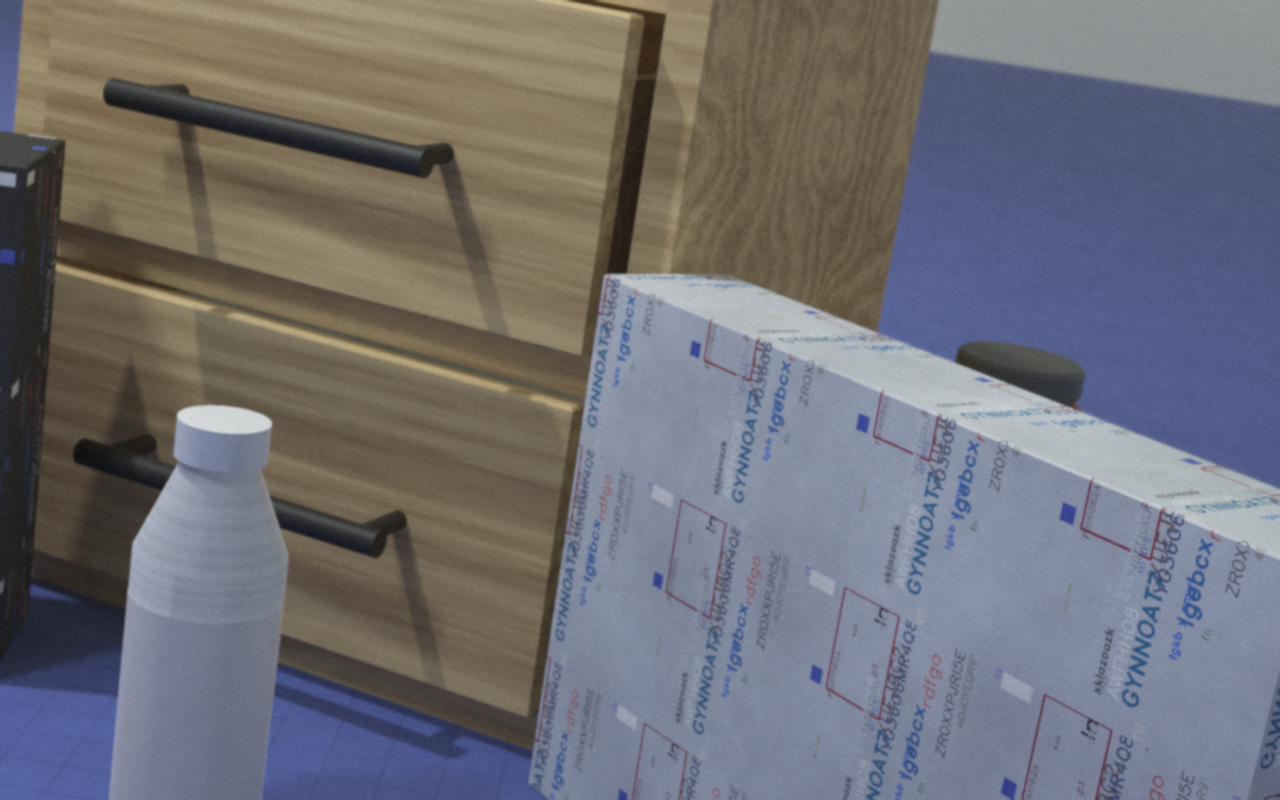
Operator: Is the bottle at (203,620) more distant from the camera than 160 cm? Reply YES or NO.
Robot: NO
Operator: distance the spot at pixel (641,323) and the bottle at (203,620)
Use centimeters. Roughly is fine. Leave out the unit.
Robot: 18
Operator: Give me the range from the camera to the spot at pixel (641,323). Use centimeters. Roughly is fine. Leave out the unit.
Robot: 70
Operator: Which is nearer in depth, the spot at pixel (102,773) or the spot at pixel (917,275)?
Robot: spot at pixel (102,773)
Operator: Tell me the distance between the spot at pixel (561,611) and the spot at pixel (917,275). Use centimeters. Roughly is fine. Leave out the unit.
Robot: 128
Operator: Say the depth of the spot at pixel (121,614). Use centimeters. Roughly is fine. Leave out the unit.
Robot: 87
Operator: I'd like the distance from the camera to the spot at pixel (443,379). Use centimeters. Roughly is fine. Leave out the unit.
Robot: 77
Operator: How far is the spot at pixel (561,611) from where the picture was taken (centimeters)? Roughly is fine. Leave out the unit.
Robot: 75
